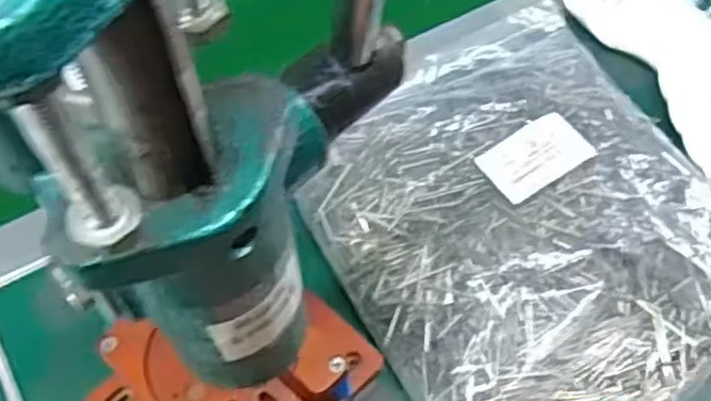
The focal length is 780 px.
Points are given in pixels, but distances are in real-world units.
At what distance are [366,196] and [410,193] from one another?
27mm

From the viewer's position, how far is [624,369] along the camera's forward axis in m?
0.412

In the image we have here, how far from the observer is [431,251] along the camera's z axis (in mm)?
435

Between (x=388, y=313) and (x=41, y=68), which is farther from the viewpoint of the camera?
(x=388, y=313)

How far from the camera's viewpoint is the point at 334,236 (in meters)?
0.454

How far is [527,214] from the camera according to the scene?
0.428m

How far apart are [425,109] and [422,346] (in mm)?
149

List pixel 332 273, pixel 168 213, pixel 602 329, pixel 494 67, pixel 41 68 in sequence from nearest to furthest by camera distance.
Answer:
1. pixel 41 68
2. pixel 168 213
3. pixel 602 329
4. pixel 332 273
5. pixel 494 67

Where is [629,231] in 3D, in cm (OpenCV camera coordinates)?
(15.5, 1.8, 42.8)

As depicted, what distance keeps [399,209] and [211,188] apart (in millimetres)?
273

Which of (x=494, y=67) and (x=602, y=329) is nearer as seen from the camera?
(x=602, y=329)

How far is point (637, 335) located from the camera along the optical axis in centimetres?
41.7

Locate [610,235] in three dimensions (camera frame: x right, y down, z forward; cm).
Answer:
(14.3, 1.9, 42.7)

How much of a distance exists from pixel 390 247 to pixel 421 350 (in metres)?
0.061

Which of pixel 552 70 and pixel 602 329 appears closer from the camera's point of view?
pixel 602 329

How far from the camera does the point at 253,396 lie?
0.323 metres

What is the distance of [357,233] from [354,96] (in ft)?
0.679

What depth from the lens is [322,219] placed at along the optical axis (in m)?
0.462

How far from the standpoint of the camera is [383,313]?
42.9 centimetres

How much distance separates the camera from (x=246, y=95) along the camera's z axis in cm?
19.7

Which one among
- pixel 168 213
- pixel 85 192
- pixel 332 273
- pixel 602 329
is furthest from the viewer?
pixel 332 273

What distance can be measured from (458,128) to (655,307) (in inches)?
5.96

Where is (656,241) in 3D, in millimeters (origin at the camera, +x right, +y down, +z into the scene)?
(169, 23, 424)
